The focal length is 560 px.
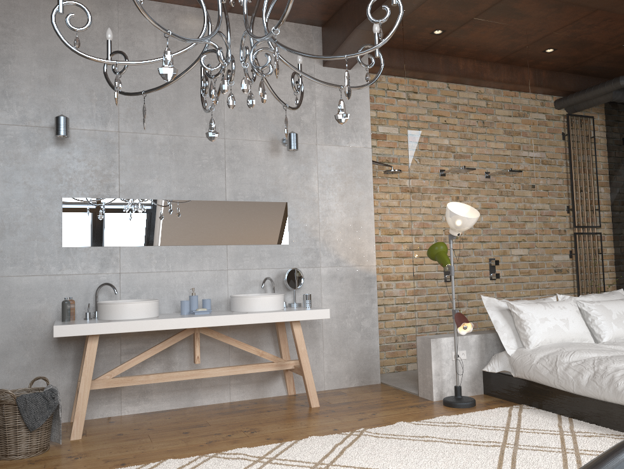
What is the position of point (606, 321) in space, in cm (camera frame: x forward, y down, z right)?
(478, 74, 250)

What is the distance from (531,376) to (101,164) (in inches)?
145

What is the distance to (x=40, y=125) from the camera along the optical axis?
14.1 ft

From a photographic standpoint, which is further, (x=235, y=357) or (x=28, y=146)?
(x=235, y=357)

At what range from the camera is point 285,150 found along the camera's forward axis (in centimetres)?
507

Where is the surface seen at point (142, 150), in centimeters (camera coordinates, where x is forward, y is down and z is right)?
(458, -68, -138)

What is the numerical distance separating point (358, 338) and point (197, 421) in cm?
173

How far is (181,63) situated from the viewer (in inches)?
187

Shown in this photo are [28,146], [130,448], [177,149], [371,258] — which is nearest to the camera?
[130,448]

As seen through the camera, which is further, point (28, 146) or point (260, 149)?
point (260, 149)

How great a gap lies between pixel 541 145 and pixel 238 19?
10.1 feet

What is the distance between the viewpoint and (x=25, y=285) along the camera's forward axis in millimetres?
4180

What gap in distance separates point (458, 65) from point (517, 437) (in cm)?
323

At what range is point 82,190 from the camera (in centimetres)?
438

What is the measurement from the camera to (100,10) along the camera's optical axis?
453 centimetres

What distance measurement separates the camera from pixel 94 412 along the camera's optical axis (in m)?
4.30

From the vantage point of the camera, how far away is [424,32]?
499 cm

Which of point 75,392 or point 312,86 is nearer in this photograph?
point 75,392

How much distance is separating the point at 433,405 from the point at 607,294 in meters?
2.16

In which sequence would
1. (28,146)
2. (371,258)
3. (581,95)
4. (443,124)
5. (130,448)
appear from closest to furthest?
1. (130,448)
2. (28,146)
3. (443,124)
4. (371,258)
5. (581,95)

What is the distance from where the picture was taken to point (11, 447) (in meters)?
3.38

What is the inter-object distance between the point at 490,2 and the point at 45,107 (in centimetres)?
381

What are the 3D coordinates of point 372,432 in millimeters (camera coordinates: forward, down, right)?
(3678, 1291, 398)
